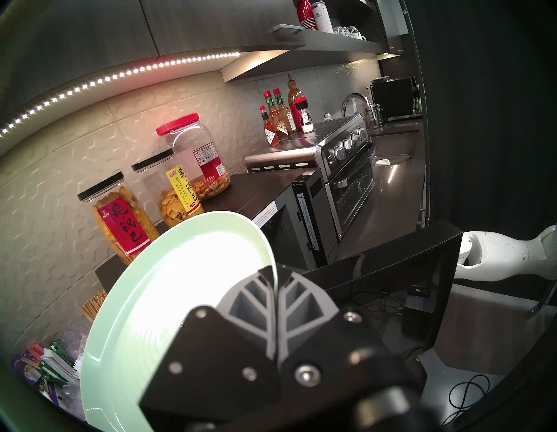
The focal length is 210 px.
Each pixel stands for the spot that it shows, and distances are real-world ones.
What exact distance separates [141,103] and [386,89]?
1.98 metres

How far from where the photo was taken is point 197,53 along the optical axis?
32.5 centimetres

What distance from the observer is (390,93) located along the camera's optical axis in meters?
1.73

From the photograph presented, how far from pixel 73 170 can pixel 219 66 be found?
552mm

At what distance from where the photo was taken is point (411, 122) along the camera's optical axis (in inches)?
66.44

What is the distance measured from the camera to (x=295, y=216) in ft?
1.74

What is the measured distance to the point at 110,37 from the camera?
0.664 feet

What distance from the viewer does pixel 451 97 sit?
710mm

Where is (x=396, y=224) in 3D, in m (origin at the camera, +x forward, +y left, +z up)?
(0.725, -0.425, -0.034)

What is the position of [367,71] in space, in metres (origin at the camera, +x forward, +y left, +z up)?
(2.072, -0.969, 1.535)

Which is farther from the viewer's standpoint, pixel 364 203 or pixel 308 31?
pixel 364 203

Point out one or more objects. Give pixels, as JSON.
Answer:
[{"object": "mint-green round plate", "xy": [169, 279]}]

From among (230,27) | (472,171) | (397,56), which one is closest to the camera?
(230,27)

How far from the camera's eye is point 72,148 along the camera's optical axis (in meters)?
0.42

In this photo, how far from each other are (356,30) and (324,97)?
0.47 metres

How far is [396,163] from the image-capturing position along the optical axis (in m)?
1.15

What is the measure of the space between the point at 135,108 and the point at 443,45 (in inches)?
42.56

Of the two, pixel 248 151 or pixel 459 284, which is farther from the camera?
pixel 459 284
